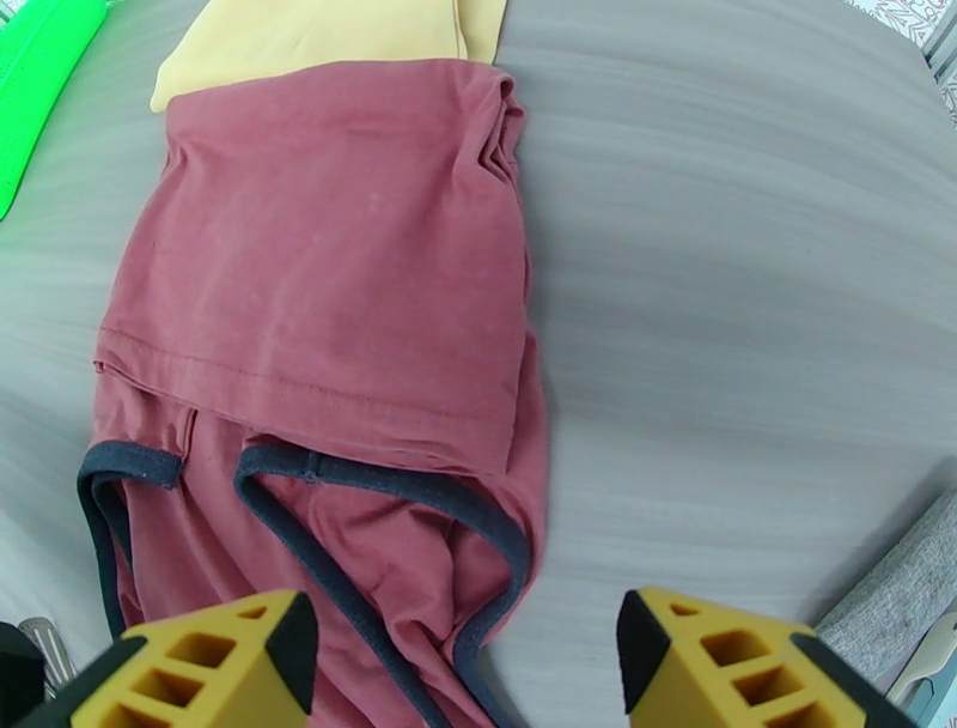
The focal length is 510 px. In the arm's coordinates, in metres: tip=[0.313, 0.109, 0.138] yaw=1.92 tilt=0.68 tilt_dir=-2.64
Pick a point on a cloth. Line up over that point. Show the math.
Cloth: at (321, 413)
Where the gripper would land: (516, 541)
Error right in the picture: about -0.087 m
Error up in the picture: about 0.054 m
Picture right, in the arm's axes = (cos(yaw), sin(yaw)) = (cos(1.92), sin(1.92)) = (-0.342, 0.940)
Picture up, in the arm's axes = (-sin(yaw), cos(yaw)) = (-0.940, -0.342)
Move = error right * picture right + error up * picture up = -0.087 * (-0.342, 0.940) + 0.054 * (-0.940, -0.342) = (-0.021, -0.100) m
New position = tip + move = (0.313, 0.109) + (-0.021, -0.100) = (0.292, 0.009) m
Length of the move = sqrt((-0.021)^2 + (-0.100)^2) = 0.102 m
Lined up already (within 0.02 m)? 0.102 >= 0.02, so no
